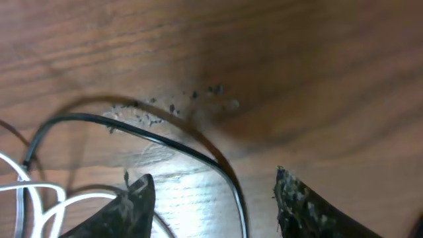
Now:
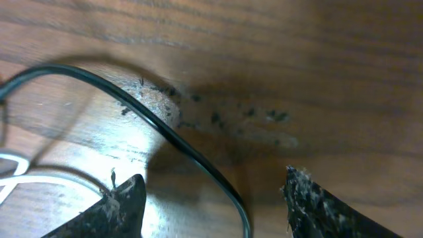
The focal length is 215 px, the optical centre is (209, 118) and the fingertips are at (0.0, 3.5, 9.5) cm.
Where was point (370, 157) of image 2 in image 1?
[297, 91]
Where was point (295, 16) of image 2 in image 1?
[191, 14]
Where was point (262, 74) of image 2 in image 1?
[190, 64]
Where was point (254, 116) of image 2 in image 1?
[197, 96]
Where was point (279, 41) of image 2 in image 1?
[191, 36]
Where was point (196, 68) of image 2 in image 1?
[145, 80]
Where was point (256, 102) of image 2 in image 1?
[195, 86]
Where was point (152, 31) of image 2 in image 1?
[105, 69]
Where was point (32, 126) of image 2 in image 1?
[57, 166]
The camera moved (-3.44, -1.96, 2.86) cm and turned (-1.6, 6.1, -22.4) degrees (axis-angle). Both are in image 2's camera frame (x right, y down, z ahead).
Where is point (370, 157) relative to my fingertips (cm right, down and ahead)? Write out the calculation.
In image 1: (297, 91)
Lens distortion: small
Without the rotation = (297, 91) rotated by (1.6, -6.1, 22.4) degrees = (277, 116)
Parallax in x = 277 - 370 = -93 px
Pixels from centre = 277 - 209 = 68 px
Depth = (focal length × move right - pixels from centre × move ahead) / parallax = (215 × (-3.44) - 68 × 2.86) / (-93) = (-739.6 - 194.48) / (-93) = -934.08 / (-93) = 10.0 cm
Right of the camera = (x - centre x) × depth / focal length = (370 - 209) × 10.0 / 215 = 7.5 cm
Down from the camera = (y - centre y) × depth / focal length = (157 - 118) × 10.0 / 215 = 1.8 cm
Offset = (right, down, depth) - fingertips = (7.5, 1.8, 10.0) - (0.0, 3.5, 9.5) = (7.5, -1.7, 0.5) cm
Between the fingers? no
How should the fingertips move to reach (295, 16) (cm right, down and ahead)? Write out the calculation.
In image 1: (191, 14)
Lens distortion: small
Without the rotation = (191, 14) rotated by (1.6, -6.1, 22.4) degrees = (211, 3)
Parallax in x = 211 - 295 = -84 px
Pixels from centre = 211 - 209 = 2 px
Depth = (focal length × move right - pixels from centre × move ahead) / parallax = (215 × (-3.44) - 2 × 2.86) / (-84) = (-739.6 - 5.72) / (-84) = -745.32 / (-84) = 8.9 cm
Right of the camera = (x - centre x) × depth / focal length = (295 - 209) × 8.9 / 215 = 3.6 cm
Down from the camera = (y - centre y) × depth / focal length = (16 - 118) × 8.9 / 215 = -4.2 cm
Offset = (right, down, depth) - fingertips = (3.6, -4.2, 8.9) - (0.0, 3.5, 9.5) = (3.6, -7.7, -0.6) cm
Between the fingers? no
